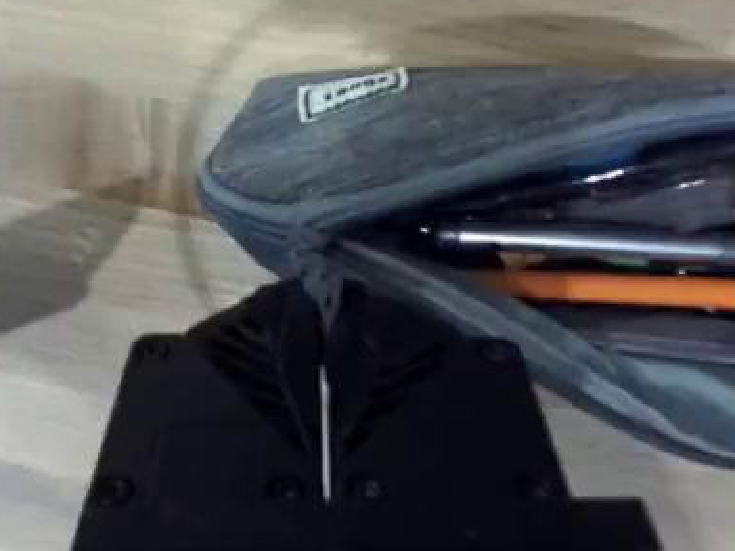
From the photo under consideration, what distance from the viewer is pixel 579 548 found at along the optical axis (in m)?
0.110

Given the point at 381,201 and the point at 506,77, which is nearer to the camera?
the point at 381,201

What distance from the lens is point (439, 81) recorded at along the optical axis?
0.716ft

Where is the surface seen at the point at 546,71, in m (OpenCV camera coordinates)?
(0.053, -0.061, 0.210)

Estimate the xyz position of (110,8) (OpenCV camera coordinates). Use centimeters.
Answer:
(-10.1, -10.5, 26.6)

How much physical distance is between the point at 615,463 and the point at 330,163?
197 millimetres

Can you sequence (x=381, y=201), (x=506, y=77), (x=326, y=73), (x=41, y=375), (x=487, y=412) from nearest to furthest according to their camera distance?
(x=487, y=412) < (x=381, y=201) < (x=506, y=77) < (x=326, y=73) < (x=41, y=375)

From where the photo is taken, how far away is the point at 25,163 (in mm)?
284

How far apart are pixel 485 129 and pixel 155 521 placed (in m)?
0.139

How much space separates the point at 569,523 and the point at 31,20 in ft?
0.875

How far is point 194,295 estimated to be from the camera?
297mm

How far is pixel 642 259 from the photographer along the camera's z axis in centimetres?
24.8

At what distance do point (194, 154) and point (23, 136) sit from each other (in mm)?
73

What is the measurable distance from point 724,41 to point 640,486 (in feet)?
0.606

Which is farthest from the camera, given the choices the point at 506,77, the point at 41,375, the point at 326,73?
the point at 41,375

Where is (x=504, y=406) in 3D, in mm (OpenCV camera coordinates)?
(29, 28, 152)

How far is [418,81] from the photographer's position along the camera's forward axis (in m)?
0.223

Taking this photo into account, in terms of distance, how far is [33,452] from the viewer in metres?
0.321

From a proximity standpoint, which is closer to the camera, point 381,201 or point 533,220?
point 381,201

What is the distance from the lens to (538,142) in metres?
0.200

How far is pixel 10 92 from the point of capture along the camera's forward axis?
27.6 cm

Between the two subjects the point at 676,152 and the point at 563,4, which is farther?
the point at 563,4

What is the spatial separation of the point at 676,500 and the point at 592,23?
0.203m
